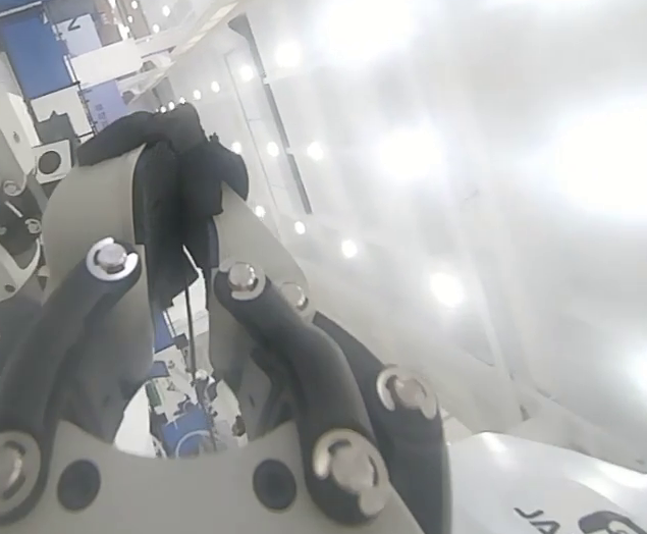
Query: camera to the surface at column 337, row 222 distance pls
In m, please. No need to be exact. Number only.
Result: 6.56
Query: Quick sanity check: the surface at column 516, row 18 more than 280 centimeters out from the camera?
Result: yes
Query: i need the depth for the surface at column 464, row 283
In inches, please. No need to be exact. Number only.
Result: 221
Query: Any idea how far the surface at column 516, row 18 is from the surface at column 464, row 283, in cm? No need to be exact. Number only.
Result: 272
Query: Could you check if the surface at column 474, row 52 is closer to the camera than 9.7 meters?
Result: yes
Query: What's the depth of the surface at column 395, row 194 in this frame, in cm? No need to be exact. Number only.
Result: 563
